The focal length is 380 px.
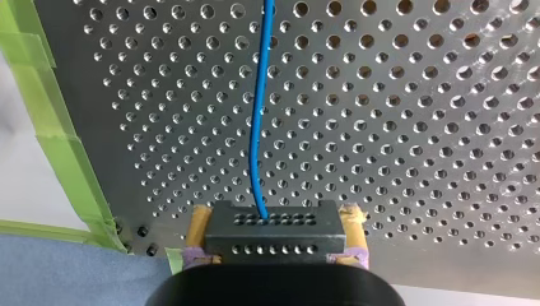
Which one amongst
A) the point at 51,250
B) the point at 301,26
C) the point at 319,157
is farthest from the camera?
the point at 51,250

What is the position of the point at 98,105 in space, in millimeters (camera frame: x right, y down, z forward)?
(-138, -47, 307)

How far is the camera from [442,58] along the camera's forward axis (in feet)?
0.77

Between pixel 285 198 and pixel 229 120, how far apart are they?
0.280ft

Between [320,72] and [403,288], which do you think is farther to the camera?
[403,288]

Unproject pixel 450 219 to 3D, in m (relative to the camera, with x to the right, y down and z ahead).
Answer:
(0.143, 0.045, 0.309)

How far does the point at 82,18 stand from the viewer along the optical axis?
26.4 centimetres

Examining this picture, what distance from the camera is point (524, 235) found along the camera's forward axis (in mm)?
305

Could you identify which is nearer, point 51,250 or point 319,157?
point 319,157

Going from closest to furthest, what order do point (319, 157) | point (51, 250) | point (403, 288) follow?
point (319, 157) → point (403, 288) → point (51, 250)

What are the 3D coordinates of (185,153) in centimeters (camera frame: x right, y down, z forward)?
(-7.2, -0.8, 32.1)

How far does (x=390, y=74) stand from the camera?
248 millimetres

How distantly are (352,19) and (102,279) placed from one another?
433 millimetres

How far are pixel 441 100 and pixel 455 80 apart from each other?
1.5cm

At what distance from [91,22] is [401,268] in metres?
0.33

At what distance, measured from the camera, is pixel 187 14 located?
24.8 centimetres

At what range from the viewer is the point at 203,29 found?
0.25 m

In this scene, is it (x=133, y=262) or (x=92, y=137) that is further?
(x=133, y=262)

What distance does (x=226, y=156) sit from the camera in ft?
1.04

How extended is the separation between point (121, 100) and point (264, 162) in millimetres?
122

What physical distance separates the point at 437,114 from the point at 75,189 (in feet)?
1.08

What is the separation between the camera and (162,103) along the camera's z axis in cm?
29.7

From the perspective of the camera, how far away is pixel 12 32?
0.918 feet
